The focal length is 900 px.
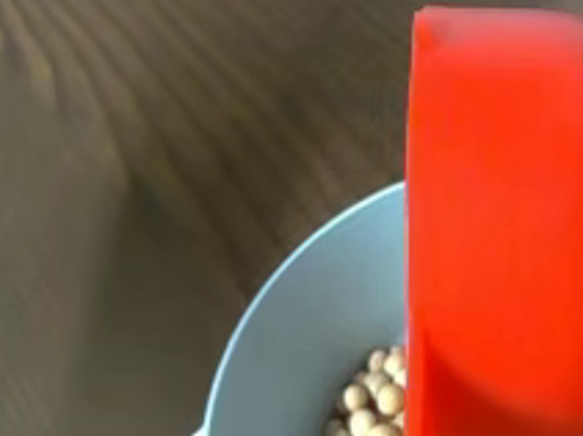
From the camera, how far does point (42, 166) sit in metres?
0.402

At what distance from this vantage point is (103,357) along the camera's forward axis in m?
0.331

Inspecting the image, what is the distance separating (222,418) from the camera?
0.197m

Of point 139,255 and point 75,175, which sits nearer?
point 139,255

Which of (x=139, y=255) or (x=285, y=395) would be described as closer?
(x=285, y=395)

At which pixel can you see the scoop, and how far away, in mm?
[534, 230], 90 mm

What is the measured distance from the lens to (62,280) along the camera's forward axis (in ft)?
1.184

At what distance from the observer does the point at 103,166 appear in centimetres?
38.6

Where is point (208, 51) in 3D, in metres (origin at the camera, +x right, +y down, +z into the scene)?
(-0.034, -0.070, 0.398)

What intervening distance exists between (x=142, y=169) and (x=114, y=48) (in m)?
0.078

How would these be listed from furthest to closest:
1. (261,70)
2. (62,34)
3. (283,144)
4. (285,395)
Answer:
(62,34), (261,70), (283,144), (285,395)

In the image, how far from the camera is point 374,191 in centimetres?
32.0

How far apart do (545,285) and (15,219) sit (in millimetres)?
333

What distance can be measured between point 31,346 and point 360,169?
14.1 centimetres

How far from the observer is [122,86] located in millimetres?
409

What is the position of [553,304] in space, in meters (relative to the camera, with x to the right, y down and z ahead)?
(0.027, 0.009, 0.088)

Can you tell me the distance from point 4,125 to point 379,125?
0.614ft

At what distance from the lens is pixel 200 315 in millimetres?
323
